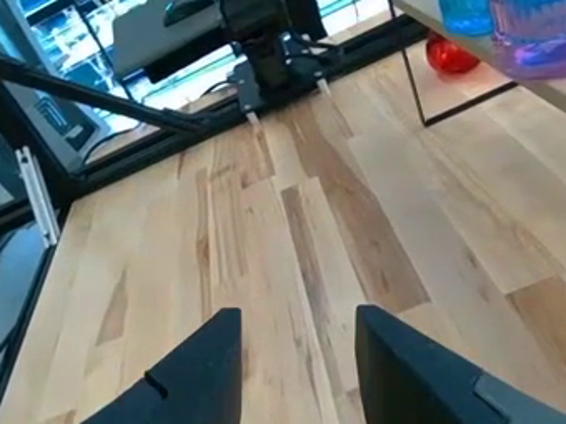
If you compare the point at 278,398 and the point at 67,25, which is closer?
the point at 278,398

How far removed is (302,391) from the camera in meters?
0.375

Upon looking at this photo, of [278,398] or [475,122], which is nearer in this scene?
[278,398]

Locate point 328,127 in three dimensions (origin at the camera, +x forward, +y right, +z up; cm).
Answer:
(67.1, 5.5, 10.3)

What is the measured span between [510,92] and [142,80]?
773 mm

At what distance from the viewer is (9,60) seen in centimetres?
70.8

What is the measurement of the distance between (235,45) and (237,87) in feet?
0.306

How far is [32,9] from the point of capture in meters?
3.419

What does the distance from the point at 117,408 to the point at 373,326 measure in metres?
0.048

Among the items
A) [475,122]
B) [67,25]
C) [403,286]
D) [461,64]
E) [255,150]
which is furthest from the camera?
[67,25]

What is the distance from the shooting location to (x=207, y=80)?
3.292 ft

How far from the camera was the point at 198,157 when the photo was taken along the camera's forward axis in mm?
757

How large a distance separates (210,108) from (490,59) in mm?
545

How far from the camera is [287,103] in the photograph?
777 millimetres

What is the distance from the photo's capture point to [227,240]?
0.564 m

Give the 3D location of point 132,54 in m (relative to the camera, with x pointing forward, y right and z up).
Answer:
(1.130, -0.317, 0.331)

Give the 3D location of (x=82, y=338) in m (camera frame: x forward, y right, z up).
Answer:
(0.529, -0.204, -0.128)

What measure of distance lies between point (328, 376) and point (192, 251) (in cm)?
24.6

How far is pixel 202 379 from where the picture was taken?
0.231ft

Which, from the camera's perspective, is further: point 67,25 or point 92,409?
point 67,25

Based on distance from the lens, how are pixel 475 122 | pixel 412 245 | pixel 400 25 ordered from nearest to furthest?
pixel 412 245 → pixel 475 122 → pixel 400 25

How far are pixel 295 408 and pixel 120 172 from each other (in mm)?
546

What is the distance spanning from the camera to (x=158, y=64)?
109.3 centimetres
